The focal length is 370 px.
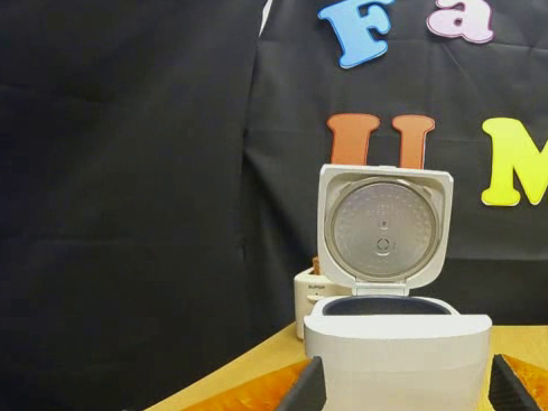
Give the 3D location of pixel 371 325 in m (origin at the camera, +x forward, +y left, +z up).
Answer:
(0.355, -0.096, -0.147)

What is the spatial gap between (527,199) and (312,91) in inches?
28.35

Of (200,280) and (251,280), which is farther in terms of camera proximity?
(251,280)

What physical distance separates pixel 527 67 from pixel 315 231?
2.706 feet

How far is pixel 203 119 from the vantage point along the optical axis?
0.948 metres

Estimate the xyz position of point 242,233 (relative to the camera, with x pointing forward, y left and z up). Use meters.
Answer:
(1.057, 0.095, -0.091)

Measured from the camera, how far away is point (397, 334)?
324 mm

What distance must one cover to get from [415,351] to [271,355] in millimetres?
385

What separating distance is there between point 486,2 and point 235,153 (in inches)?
37.48

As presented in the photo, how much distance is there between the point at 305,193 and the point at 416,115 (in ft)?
1.303

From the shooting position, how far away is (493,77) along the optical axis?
0.817 m

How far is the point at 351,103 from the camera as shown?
988 millimetres

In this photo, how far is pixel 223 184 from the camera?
3.318ft

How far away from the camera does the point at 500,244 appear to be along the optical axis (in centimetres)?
78.2

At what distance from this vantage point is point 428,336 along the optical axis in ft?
1.026

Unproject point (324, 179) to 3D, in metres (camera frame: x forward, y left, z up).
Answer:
(0.567, -0.080, 0.046)

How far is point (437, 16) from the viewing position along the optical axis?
88.7cm

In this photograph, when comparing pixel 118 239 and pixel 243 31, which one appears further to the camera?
pixel 243 31

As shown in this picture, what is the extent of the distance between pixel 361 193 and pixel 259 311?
65.6 centimetres

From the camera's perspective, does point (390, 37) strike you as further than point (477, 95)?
Yes

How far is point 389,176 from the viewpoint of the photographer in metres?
0.543
